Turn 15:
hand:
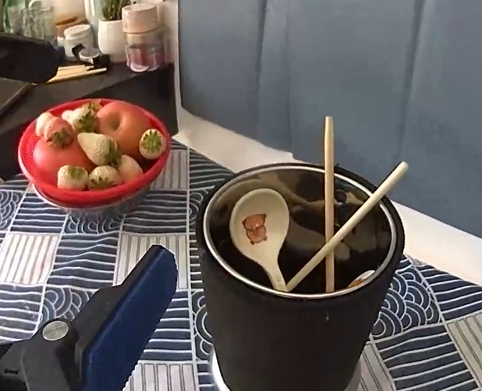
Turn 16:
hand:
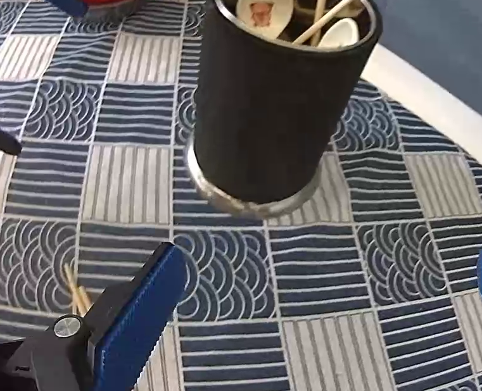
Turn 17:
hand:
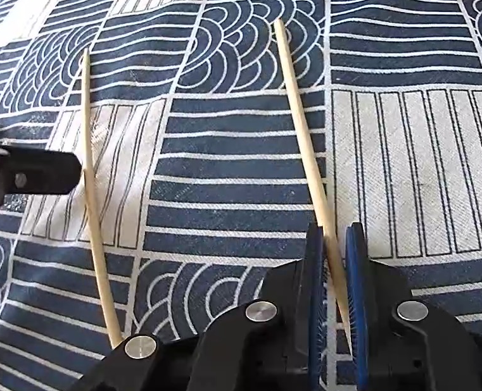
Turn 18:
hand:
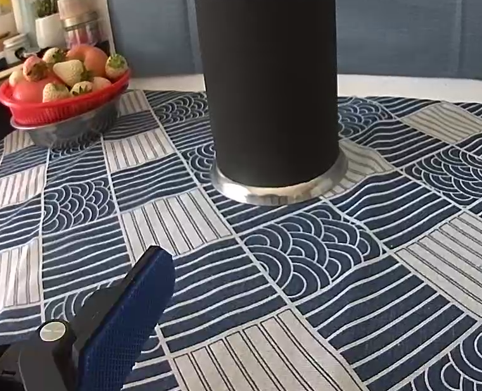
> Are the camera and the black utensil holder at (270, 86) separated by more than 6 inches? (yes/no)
Yes.
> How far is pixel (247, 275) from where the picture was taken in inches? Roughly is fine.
About 9 inches from the camera.
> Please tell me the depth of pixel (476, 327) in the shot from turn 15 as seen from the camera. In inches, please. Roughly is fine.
12 inches, roughly.
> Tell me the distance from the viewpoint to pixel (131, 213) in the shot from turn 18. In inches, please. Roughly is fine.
12 inches or so.
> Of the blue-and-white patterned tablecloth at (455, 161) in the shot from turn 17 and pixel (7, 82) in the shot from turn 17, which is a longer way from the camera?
The more distant is pixel (7, 82) in the shot from turn 17.
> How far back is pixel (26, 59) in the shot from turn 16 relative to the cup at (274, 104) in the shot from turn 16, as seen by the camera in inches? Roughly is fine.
Pixel (26, 59) in the shot from turn 16 is farther by 6 inches.
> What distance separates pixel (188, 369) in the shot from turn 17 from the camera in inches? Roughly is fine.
Somewhere near 3 inches.
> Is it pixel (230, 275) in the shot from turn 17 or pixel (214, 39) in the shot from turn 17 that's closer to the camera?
Pixel (230, 275) in the shot from turn 17 is nearer.
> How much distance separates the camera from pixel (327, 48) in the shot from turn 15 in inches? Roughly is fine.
16 inches.
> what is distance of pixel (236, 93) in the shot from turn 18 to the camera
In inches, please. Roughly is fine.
Maybe 10 inches.
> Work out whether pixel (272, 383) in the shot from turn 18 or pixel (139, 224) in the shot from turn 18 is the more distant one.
I'd go with pixel (139, 224) in the shot from turn 18.
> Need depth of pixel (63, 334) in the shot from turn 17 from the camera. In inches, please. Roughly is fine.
It's 6 inches away.
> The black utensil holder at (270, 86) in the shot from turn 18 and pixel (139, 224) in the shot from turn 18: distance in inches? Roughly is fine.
Roughly 6 inches in a straight line.
